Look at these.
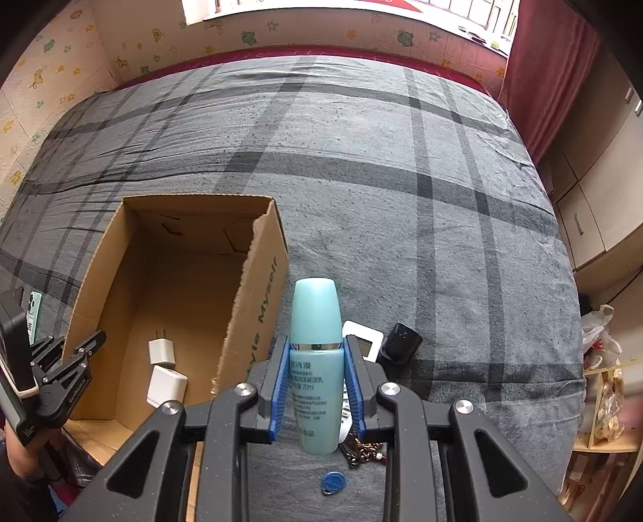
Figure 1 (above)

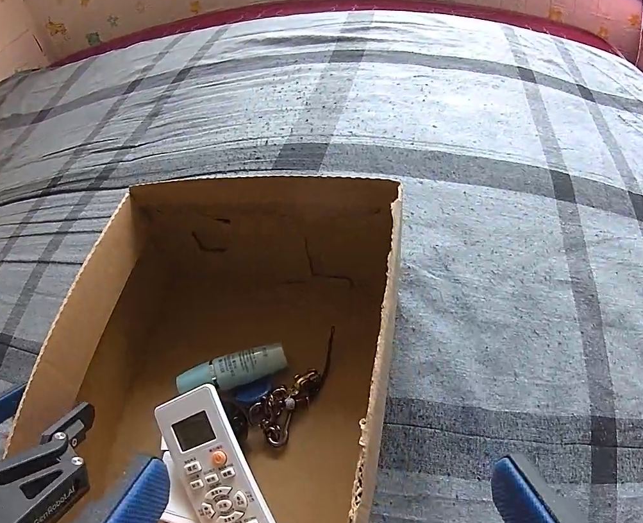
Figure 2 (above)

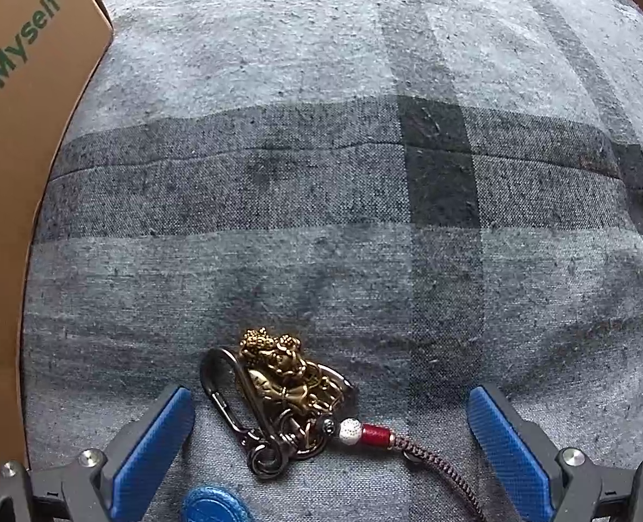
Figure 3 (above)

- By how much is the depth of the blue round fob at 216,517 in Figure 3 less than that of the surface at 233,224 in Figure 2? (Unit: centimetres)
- 22.6 cm.
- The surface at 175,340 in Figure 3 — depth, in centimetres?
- About 10.0 cm.
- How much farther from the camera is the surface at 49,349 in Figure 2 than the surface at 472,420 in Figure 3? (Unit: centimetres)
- 12.2 cm.
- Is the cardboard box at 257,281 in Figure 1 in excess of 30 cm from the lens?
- No.
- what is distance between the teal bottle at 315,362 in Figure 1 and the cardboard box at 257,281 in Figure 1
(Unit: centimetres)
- About 11.5 cm.
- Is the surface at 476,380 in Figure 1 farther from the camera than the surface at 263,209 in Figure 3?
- Yes.
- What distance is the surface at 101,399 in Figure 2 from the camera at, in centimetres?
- About 25.9 cm.
